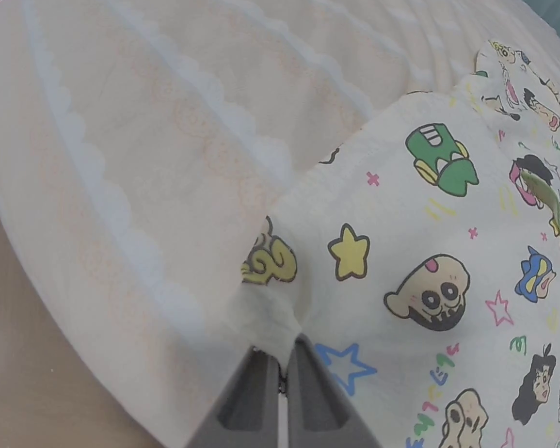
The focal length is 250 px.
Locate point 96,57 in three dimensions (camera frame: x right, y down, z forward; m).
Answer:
(-0.129, -0.113, 0.128)

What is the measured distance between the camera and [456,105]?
13.5 cm

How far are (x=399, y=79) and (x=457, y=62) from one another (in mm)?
98

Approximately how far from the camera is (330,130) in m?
0.135

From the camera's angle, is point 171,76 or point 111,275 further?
point 171,76

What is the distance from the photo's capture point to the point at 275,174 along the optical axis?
12.3 cm

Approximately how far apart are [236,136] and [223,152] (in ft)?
0.039

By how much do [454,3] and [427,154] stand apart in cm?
35.7

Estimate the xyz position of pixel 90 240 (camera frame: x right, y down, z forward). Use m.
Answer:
(-0.091, 0.009, 0.105)

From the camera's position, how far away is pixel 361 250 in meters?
0.105

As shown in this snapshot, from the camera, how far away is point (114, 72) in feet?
0.416

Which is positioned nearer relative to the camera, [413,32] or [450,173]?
[450,173]

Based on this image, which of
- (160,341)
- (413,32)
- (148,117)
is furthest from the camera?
(413,32)

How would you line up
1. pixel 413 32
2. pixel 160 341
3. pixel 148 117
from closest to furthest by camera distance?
pixel 160 341
pixel 148 117
pixel 413 32

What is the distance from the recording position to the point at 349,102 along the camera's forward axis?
144 mm

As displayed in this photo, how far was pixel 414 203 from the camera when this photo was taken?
0.113 metres

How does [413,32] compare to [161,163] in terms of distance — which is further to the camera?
[413,32]

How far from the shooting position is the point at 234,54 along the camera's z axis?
0.143 m

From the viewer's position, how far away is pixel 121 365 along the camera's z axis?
10.0 centimetres

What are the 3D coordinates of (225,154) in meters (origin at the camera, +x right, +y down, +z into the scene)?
(-0.028, -0.035, 0.122)

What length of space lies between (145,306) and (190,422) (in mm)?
58

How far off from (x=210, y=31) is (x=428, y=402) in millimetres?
262

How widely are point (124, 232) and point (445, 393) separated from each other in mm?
174
